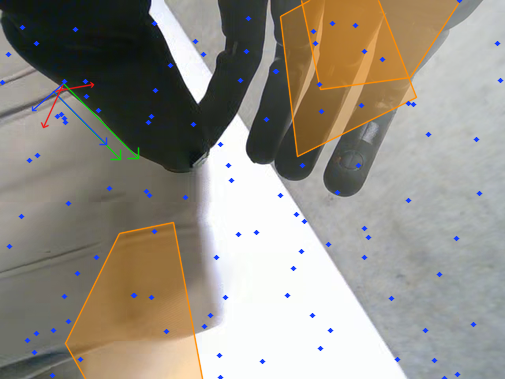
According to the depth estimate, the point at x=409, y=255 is 598 millimetres from the camera.
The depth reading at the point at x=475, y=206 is 529 millimetres.
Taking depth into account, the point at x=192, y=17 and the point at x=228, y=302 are 742 millimetres apart.
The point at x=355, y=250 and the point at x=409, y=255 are 103 millimetres apart.
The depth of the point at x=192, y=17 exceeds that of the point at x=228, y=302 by 409 millimetres.
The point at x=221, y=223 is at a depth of 497 millimetres.
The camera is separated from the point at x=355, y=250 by 656 millimetres.
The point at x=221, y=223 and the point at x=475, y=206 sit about 435 millimetres from each other.
